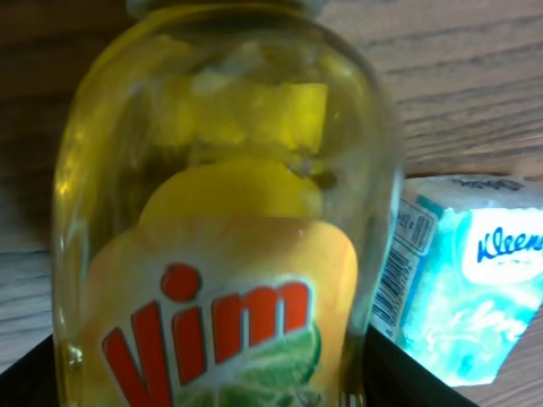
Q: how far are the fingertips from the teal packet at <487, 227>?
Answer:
Approximately 7.3 centimetres.
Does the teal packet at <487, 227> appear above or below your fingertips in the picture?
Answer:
In the picture, the teal packet at <487, 227> is above the fingertips.
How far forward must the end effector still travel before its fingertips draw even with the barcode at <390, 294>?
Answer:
It's 2.0 centimetres.
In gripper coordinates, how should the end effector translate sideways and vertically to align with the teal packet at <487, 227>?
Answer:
Aligning the claw with the teal packet at <487, 227> in gripper coordinates takes 6.7 centimetres right and 2.5 centimetres up.
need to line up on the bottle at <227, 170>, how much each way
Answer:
Needs 0.0 centimetres left and 5.0 centimetres up to point at the bottle at <227, 170>.
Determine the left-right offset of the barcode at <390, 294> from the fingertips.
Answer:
5.0 centimetres right, roughly.
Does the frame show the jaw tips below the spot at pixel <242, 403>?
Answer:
No.
